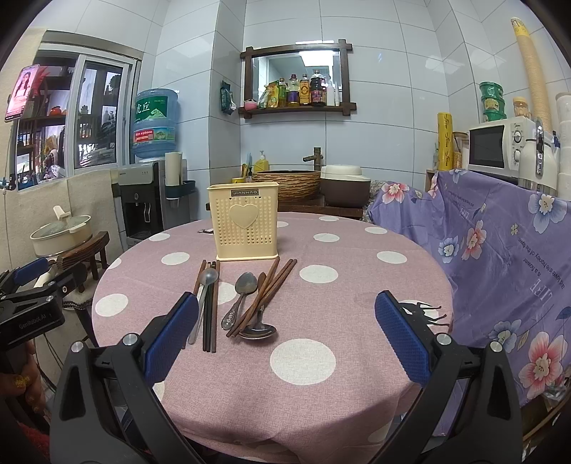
Operator: Work out how far the cream perforated utensil holder at column 246, row 221 is from the camera's viewpoint. Reply in plain English.
Robot: Roughly 43.3 centimeters from the viewpoint.
Operator: Let me check the distance from the metal spoon at column 208, row 276 to the cream perforated utensil holder at column 246, row 221. Reply in plain English.
Robot: approx 13.7 centimeters
Operator: Tell me how far into the scene the metal spoon at column 208, row 276 sits, measured from the camera. Reply in plain English.
Robot: The camera is 34.9 centimeters from the metal spoon at column 208, row 276.
Operator: Which is further into the scene, the spot at column 100, row 197 or the spot at column 269, row 383? Reply in plain English.
Robot: That's the spot at column 100, row 197.
Operator: For this image, determine the depth of the spot at column 346, row 347. Reply in plain English.
Robot: Somewhere near 22.4 centimeters.
